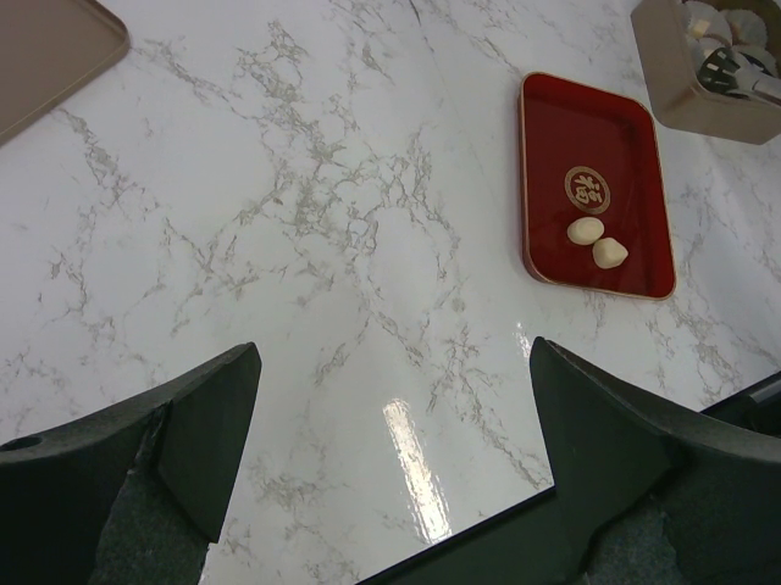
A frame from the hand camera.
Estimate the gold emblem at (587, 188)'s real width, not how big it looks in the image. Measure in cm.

5.5 centimeters

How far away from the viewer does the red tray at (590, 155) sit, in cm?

51.4 centimeters

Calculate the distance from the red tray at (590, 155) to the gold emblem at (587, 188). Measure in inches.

1.7 inches

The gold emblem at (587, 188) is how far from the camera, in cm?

49.7 centimeters

